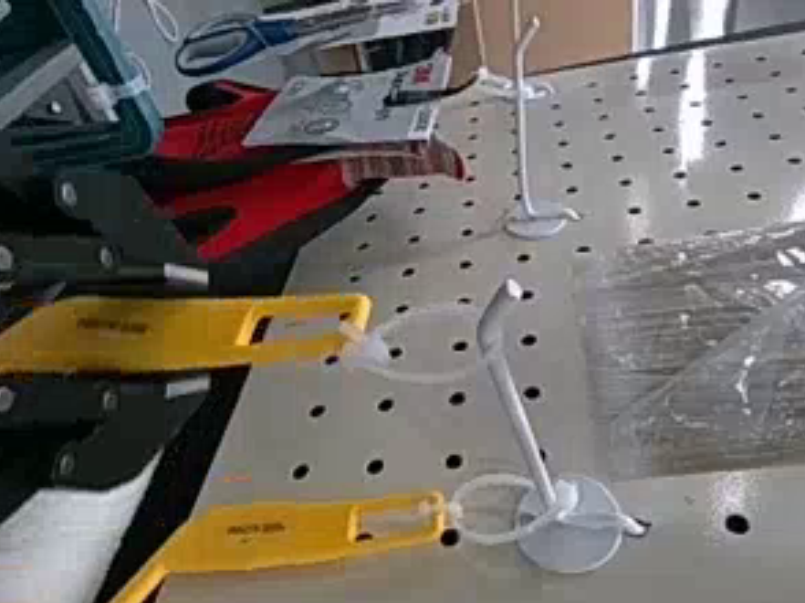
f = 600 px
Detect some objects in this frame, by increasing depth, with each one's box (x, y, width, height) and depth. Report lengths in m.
white metal hook: [476, 280, 170, 293], 0.180 m
white metal hook: [504, 16, 76, 222], 0.312 m
blue scissors: [175, 0, 241, 77], 0.427 m

